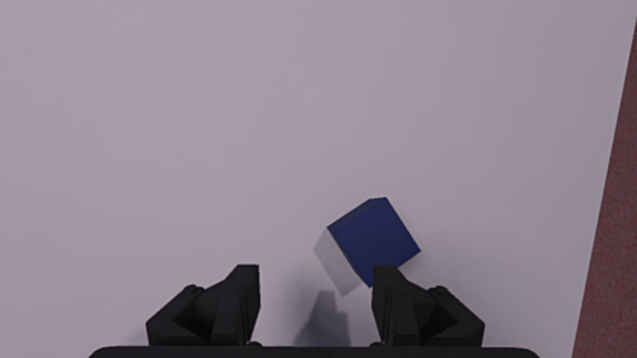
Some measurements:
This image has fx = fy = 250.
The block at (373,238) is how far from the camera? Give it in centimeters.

15.3 centimeters.

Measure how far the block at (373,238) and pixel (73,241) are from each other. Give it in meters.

0.203 meters.

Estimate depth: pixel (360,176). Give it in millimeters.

196 millimeters.

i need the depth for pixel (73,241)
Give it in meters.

0.174 meters.

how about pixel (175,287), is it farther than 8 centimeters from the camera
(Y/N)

Y.

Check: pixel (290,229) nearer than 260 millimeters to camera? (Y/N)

Y.

